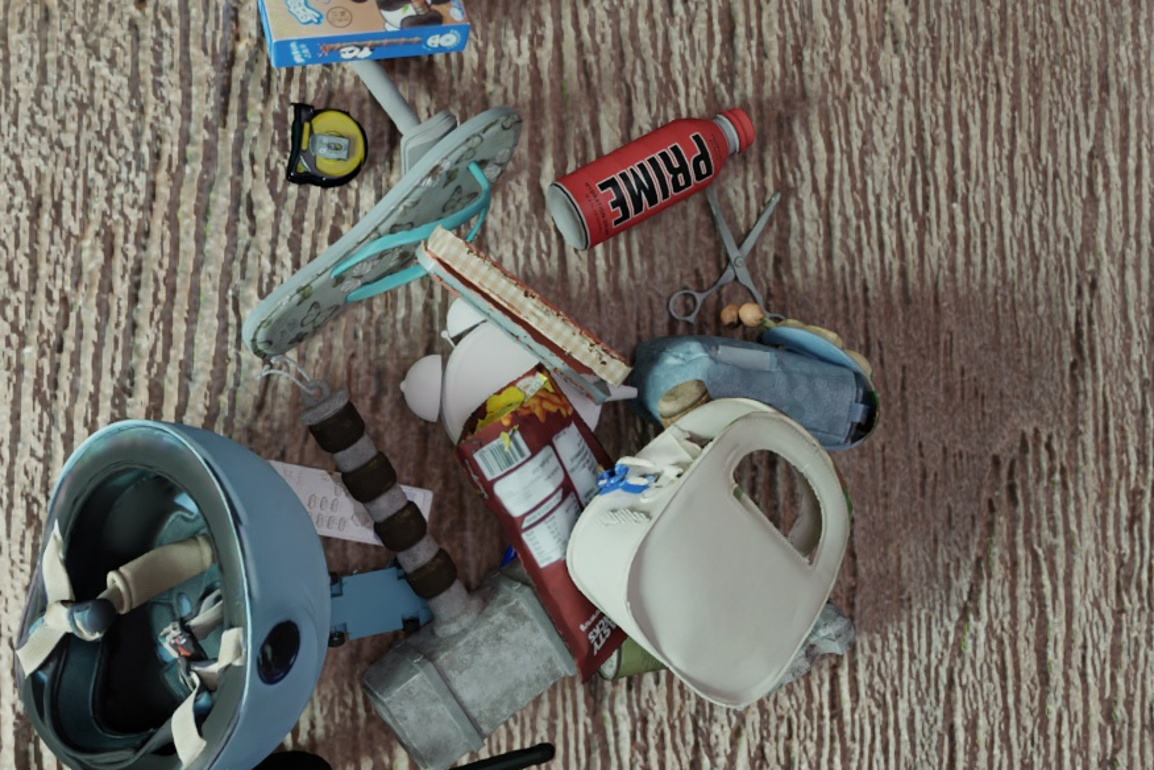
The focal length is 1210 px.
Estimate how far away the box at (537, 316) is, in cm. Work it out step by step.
Opposite edges: (423, 240), (620, 386)
Actual size across the line of sight ~ 18.0 cm
Size in pixels = sqrt((620 - 423)**2 + (386 - 240)**2) = 245 px
Depth = focal length * actual size / size in pixels = 1210 * 18.0 / 245 = 88.9 cm
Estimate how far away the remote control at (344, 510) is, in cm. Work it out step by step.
Opposite edges: (269, 464), (433, 495)
Actual size across the line of sight ~ 13.1 cm
Size in pixels = sqrt((433 - 269)**2 + (495 - 464)**2) = 167 px
Depth = focal length * actual size / size in pixels = 1210 * 13.1 / 167 = 94.9 cm
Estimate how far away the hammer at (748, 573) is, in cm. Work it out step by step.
Opposite edges: (736, 398), (736, 706)
Actual size across the line of sight ~ 24.5 cm
Size in pixels = 706 - 398 = 308 px
Depth = focal length * actual size / size in pixels = 1210 * 24.5 / 308 = 96.2 cm
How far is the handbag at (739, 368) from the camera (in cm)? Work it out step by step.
Opposite edges: (632, 360), (878, 395)
Actual size across the line of sight ~ 20.2 cm
Size in pixels = sqrt((878 - 632)**2 + (395 - 360)**2) = 248 px
Depth = focal length * actual size / size in pixels = 1210 * 20.2 / 248 = 98.6 cm
